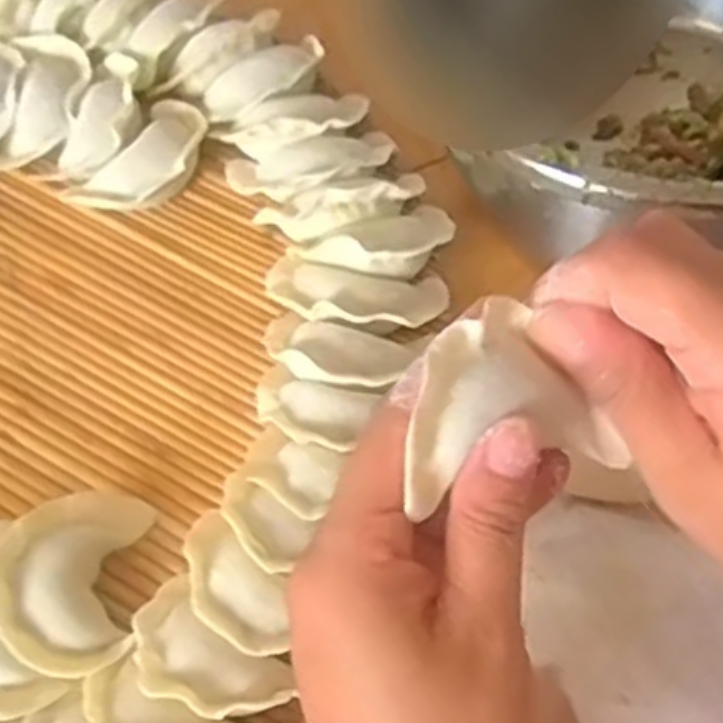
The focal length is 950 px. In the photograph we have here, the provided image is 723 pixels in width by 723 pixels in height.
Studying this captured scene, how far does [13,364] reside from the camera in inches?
14.99

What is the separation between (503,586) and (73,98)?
0.971 ft

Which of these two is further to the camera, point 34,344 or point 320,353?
point 34,344

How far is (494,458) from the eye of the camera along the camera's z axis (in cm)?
21.9

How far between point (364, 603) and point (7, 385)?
0.217 meters

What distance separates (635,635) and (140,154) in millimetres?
260

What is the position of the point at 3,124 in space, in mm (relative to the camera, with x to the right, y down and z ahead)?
(-135, -87, 422)

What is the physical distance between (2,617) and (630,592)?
0.195 meters

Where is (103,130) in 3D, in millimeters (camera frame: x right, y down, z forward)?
(-95, -84, 409)

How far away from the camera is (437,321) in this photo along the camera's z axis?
0.366 metres

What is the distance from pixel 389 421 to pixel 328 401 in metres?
0.108

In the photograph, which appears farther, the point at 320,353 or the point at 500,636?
the point at 320,353

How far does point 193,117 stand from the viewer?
0.421 meters

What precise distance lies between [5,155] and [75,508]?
0.560ft

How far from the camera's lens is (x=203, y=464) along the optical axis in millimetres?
349

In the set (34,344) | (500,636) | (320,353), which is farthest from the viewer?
(34,344)

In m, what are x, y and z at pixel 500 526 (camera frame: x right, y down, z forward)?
(0.032, 0.038, 0.216)

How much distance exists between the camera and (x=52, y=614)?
11.97 inches

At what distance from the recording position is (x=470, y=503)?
218 mm

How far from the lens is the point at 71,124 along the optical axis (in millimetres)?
418

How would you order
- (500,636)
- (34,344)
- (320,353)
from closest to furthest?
1. (500,636)
2. (320,353)
3. (34,344)

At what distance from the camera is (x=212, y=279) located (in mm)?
393
